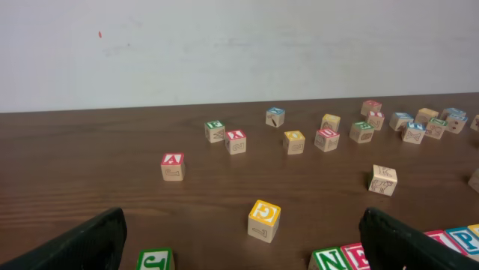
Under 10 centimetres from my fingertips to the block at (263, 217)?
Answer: Nope.
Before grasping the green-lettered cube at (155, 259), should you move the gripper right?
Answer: Nope.
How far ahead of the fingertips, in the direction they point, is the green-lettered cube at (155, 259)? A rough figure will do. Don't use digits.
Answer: Eight centimetres.
